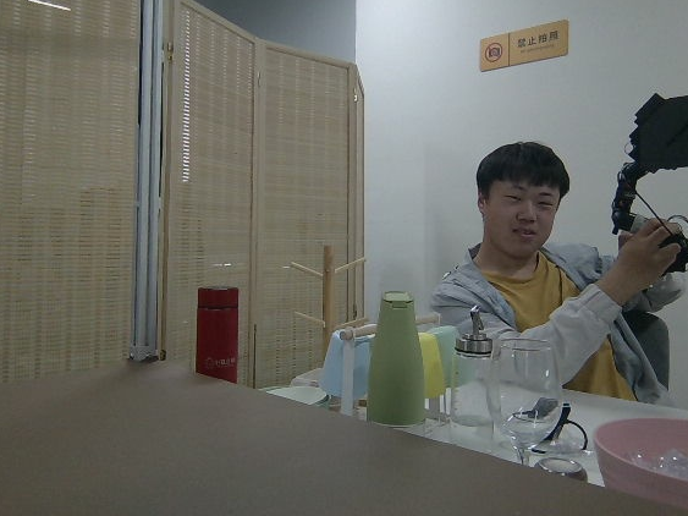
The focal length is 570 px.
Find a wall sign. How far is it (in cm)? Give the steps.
Pixel: (541, 42)
Edge pixels: (481, 54), (567, 36)
Apparent size = sqrt((567 - 481)**2 + (54 - 36)**2) = 88 px
Physical size ~ 37.8 cm
Distance from the camera = focal length * physical size / apparent size = 570 * 37.8 / 88 = 244.8 cm
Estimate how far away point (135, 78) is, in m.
1.42
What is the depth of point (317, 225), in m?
1.95
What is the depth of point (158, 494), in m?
0.44
